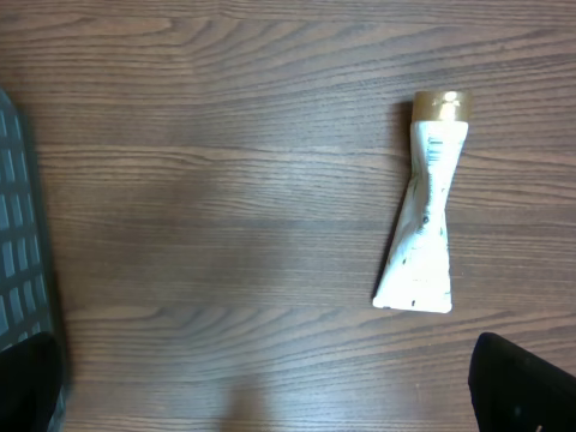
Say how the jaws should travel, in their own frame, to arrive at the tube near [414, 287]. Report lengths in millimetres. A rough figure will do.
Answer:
149mm right, 153mm down, 236mm forward
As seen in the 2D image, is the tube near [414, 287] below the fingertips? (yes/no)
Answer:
No
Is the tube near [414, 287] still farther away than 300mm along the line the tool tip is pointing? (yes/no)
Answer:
No
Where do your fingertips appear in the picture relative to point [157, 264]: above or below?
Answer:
Below
